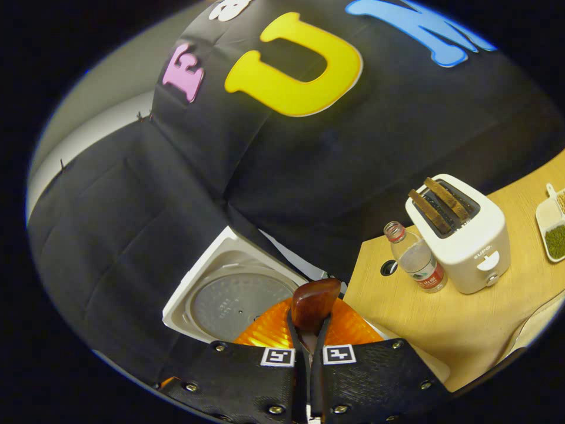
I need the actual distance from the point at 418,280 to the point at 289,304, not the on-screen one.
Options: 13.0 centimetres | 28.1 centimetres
28.1 centimetres
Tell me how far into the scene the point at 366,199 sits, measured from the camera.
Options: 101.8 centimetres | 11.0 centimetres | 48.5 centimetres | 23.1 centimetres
48.5 centimetres
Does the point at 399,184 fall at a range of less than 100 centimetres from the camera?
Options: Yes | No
Yes
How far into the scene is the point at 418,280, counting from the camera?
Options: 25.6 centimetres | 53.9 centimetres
25.6 centimetres
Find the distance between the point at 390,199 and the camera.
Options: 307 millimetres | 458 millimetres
458 millimetres
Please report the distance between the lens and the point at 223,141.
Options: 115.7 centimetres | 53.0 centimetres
53.0 centimetres
